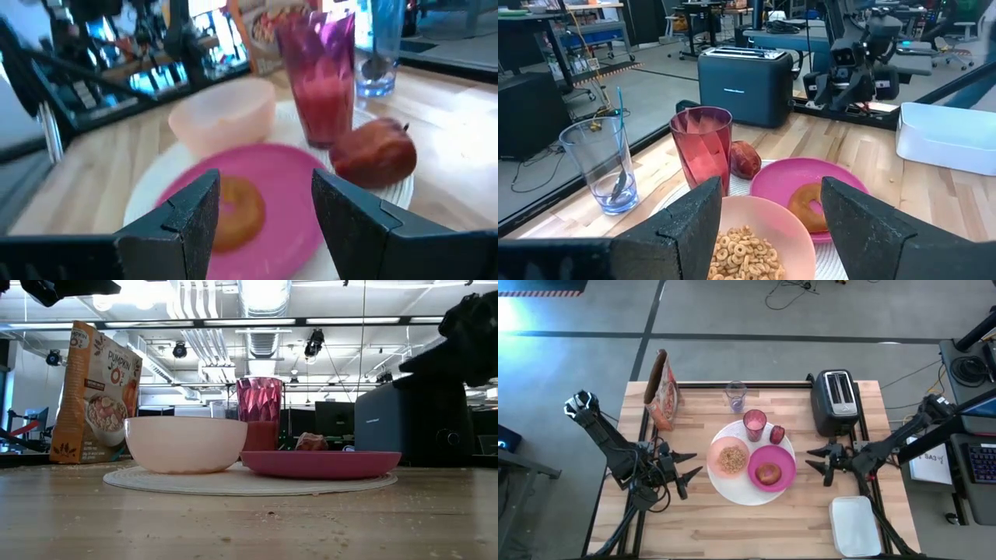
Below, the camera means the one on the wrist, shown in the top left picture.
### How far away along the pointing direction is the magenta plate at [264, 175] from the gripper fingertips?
~17.9 cm

